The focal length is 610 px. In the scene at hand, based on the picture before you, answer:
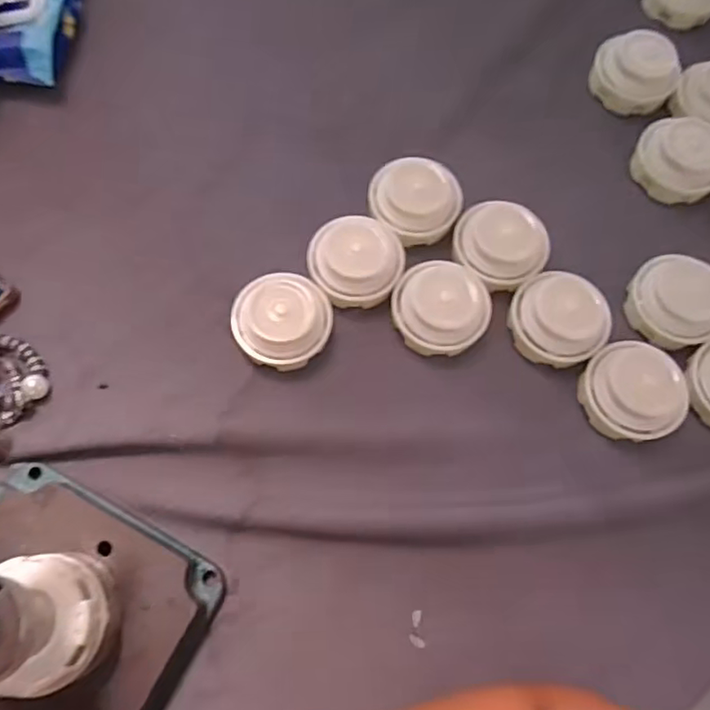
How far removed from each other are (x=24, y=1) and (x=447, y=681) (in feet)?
1.872

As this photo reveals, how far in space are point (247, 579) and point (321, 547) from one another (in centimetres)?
4.8

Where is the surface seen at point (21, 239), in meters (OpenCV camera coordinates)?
(-0.236, -0.081, 0.426)

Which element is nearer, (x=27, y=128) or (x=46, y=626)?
(x=46, y=626)

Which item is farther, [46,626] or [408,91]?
[408,91]

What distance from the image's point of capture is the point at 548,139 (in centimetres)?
49.0

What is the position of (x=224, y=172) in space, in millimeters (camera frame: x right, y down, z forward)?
(-96, -134, 453)

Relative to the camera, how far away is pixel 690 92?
0.480 m

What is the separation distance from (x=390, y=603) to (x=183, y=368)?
0.650 feet

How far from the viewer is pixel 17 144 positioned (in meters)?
0.453

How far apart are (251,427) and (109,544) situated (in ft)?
0.348

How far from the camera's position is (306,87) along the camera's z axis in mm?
495

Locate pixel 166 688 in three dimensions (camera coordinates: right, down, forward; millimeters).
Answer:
(-106, 187, 335)

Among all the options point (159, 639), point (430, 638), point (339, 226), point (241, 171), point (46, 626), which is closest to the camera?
point (46, 626)

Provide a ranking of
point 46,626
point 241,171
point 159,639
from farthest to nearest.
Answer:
point 241,171, point 159,639, point 46,626

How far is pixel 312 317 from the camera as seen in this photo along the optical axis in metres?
0.393

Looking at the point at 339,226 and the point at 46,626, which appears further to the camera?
the point at 339,226

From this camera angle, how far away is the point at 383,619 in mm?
358

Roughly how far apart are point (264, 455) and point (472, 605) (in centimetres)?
15.3

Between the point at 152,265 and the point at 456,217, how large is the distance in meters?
0.216

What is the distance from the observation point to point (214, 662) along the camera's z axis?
0.344 meters

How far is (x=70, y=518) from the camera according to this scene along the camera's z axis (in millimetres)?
334

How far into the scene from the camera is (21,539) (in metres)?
0.330
